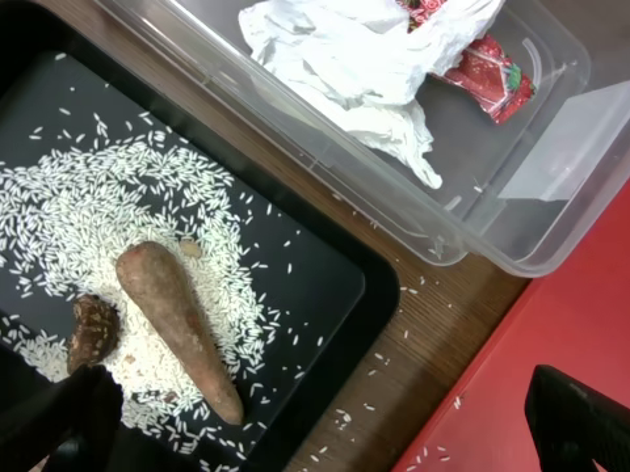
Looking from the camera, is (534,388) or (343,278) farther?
(343,278)

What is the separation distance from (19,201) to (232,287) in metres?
0.136

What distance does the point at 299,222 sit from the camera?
27.6 cm

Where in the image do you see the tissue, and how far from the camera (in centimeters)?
[336, 59], 25.3 centimeters

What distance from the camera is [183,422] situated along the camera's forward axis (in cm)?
27.0

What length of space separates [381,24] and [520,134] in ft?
0.404

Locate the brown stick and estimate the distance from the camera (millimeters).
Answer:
(183, 332), 242 millimeters

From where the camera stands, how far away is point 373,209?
0.918ft

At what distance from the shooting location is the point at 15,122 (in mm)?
254

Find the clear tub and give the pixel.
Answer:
[586,144]

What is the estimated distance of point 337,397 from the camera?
28.4cm

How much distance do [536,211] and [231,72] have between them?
19.1 centimetres

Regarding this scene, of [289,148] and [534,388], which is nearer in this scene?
[534,388]

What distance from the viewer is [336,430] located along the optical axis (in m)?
0.285

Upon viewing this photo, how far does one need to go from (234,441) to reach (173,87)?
228 mm

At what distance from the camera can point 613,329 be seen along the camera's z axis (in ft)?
1.010

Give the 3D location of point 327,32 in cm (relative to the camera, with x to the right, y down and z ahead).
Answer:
(0.8, -12.1, 25.2)

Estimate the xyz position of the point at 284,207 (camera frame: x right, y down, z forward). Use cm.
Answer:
(-1.9, -1.8, 27.2)

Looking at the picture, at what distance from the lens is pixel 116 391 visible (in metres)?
0.096
